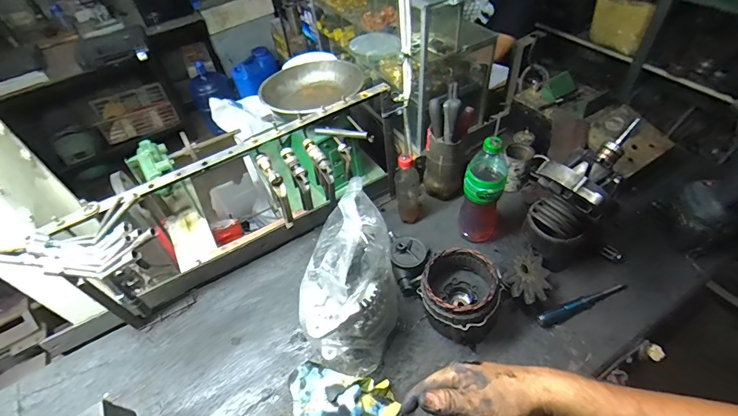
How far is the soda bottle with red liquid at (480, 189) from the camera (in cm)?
76.4
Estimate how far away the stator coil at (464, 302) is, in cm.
70.8
